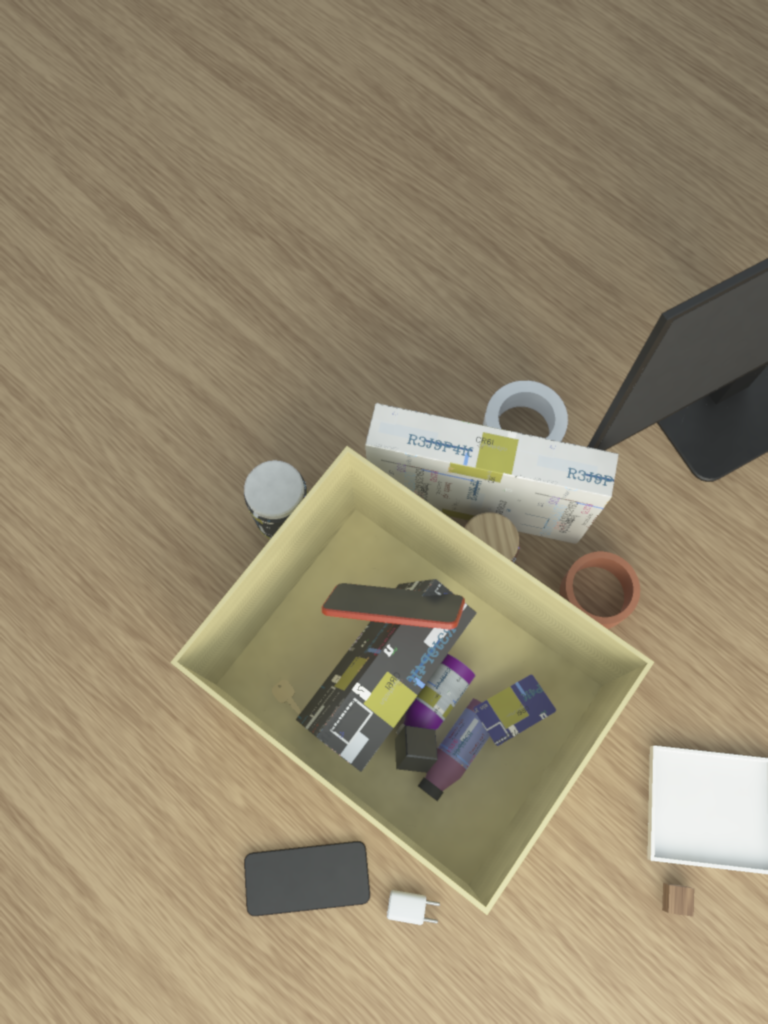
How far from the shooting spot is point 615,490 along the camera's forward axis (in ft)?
3.98

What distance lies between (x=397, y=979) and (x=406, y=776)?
0.23 metres

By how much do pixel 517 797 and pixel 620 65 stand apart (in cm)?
112.4

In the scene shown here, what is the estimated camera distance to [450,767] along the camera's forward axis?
1066mm

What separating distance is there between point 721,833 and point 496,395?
61.2 cm

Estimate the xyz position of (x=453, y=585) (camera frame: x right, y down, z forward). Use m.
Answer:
(0.091, 0.096, 1.175)

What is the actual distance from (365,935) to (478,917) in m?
0.13

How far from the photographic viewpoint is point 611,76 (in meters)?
1.42

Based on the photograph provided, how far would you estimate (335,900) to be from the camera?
105.9 cm

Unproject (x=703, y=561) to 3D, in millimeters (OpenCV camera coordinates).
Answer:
(421, 65, 1184)

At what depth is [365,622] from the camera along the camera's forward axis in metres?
1.16

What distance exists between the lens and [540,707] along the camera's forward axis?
3.549ft

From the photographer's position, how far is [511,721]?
1.07 metres

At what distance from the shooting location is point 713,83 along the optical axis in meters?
1.41

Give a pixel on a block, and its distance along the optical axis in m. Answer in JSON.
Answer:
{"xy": [678, 899], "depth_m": 1.039}

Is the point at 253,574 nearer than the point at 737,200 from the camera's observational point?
Yes

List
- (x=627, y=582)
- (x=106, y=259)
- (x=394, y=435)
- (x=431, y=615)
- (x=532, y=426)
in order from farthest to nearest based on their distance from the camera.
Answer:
(x=106, y=259) → (x=532, y=426) → (x=627, y=582) → (x=394, y=435) → (x=431, y=615)

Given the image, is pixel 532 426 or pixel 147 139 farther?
pixel 147 139
